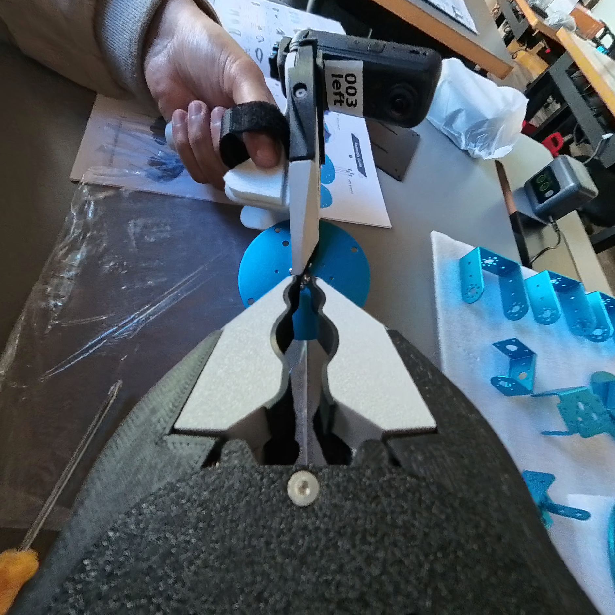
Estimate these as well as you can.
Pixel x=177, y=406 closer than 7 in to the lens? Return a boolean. true
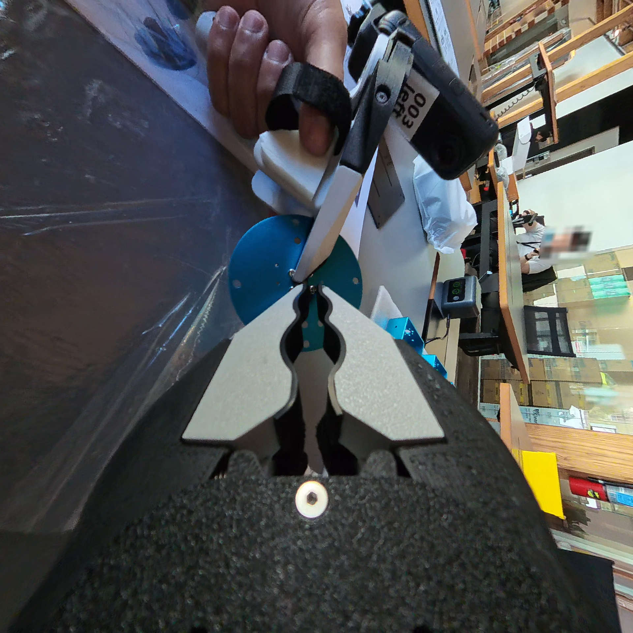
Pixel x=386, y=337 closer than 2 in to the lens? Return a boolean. false
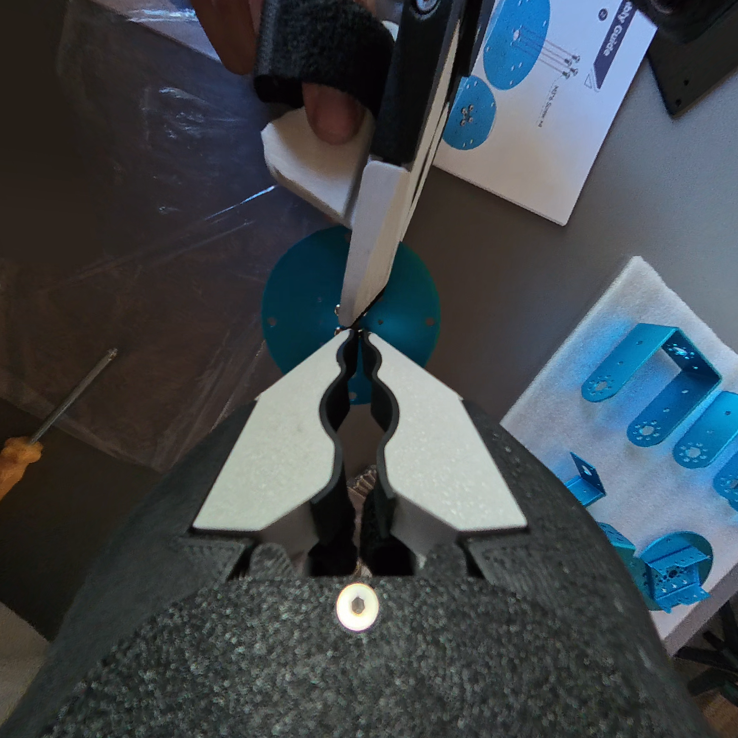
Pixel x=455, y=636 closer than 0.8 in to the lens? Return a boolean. false
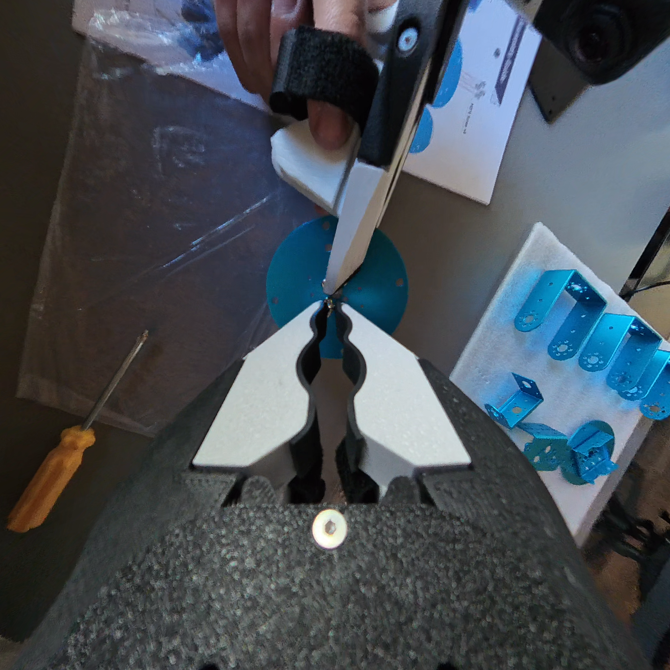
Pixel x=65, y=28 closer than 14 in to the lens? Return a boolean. true
